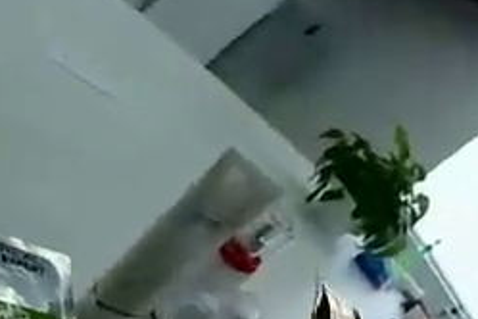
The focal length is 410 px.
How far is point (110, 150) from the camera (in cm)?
47.3
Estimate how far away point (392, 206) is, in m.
1.076
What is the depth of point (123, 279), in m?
0.266
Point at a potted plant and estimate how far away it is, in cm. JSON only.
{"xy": [367, 179], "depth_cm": 107.6}
